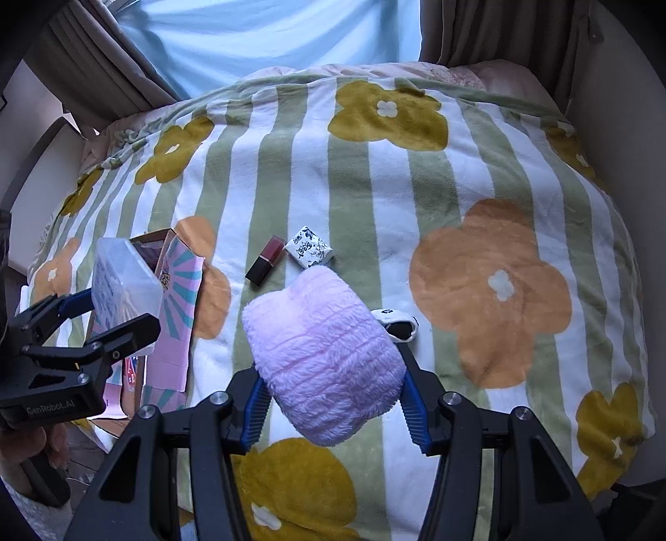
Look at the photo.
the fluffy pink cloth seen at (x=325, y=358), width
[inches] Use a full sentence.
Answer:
The fluffy pink cloth seen at (x=325, y=358) is roughly 2.0 inches across.
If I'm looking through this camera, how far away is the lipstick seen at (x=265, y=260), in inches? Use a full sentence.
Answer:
The camera is separated from the lipstick seen at (x=265, y=260) by 14.1 inches.
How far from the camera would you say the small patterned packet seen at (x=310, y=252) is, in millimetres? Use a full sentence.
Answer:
Seen from the camera, the small patterned packet seen at (x=310, y=252) lies at a depth of 348 millimetres.
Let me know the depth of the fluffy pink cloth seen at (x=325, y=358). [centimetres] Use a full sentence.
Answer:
The fluffy pink cloth seen at (x=325, y=358) is at a depth of 8.9 centimetres.
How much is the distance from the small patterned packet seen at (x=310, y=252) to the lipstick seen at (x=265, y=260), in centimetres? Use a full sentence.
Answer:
The lipstick seen at (x=265, y=260) lies at a distance from the small patterned packet seen at (x=310, y=252) of about 6.8 centimetres.
